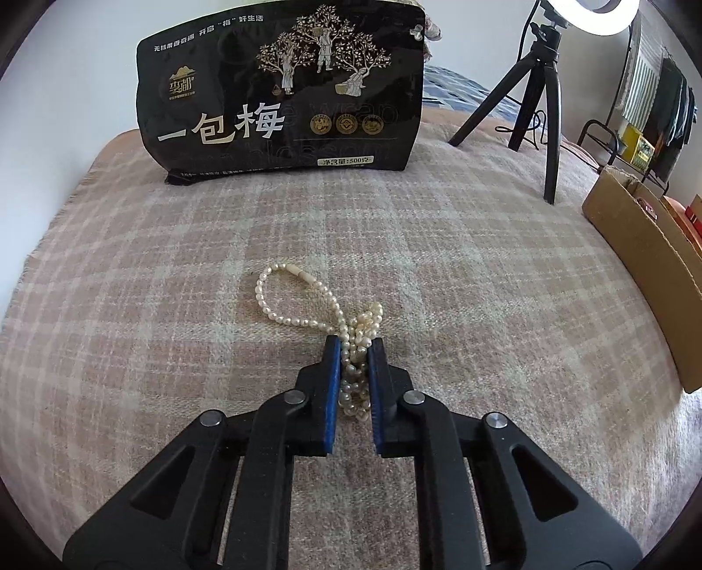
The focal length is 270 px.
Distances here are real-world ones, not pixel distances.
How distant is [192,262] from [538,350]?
206 millimetres

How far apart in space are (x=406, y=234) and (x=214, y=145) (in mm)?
166

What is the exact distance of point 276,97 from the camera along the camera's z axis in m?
0.166

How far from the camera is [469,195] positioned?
204 millimetres

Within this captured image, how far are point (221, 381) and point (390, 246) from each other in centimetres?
11.8

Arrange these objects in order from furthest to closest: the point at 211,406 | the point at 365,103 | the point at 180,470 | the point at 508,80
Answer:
the point at 508,80
the point at 365,103
the point at 211,406
the point at 180,470

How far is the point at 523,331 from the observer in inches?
4.96

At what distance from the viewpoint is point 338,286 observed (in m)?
0.139

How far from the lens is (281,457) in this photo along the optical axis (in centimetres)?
5.2

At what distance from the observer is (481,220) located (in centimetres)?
18.3

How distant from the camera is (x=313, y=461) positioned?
87 mm

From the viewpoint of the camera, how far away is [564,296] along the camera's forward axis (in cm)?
14.3

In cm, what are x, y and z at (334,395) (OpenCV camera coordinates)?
(-0.6, 3.8, 8.1)

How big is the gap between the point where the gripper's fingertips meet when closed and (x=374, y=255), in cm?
5.4

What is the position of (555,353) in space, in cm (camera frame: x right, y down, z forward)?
(11.5, 4.4, 11.7)

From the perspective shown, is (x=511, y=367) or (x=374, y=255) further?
(x=374, y=255)

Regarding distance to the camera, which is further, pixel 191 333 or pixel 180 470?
pixel 191 333

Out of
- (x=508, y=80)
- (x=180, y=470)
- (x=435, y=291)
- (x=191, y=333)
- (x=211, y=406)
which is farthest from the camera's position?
(x=508, y=80)

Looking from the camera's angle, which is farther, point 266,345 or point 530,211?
point 530,211

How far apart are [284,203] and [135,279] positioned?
116 mm

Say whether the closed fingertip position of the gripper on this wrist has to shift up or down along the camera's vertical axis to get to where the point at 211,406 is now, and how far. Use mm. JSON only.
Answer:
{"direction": "down", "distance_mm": 21}

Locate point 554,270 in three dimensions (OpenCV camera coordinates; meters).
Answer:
(0.148, -0.005, 0.157)

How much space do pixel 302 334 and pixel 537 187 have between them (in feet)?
0.943

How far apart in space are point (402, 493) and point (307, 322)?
0.088 metres

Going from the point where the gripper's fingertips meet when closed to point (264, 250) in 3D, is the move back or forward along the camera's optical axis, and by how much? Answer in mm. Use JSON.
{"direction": "forward", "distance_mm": 22}

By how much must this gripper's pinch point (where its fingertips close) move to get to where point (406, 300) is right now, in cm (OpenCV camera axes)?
(2.8, -2.2, 0.6)

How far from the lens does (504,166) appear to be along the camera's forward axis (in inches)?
10.05
